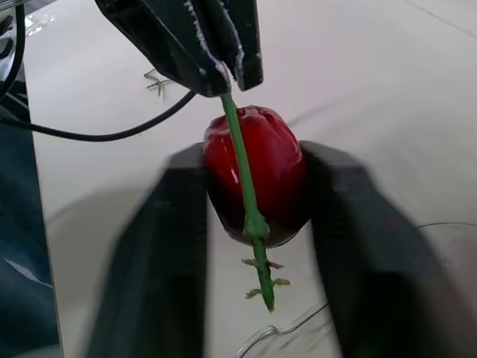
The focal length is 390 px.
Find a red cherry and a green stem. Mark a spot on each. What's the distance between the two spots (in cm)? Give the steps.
Red cherry: pixel (275, 155), depth ≈ 7.8 cm
Green stem: pixel (255, 226), depth ≈ 7.6 cm
Difference across the image ≈ 1.4 cm
Depth difference = 7.8 - 7.6 = 0.2 cm
Distance = sqrt(difference across the image^2 + depth difference^2) = sqrt(1.4^2 + 0.2^2) = 1.4 cm
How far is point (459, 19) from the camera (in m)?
0.33
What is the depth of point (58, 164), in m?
0.37
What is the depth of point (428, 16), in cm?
34.3
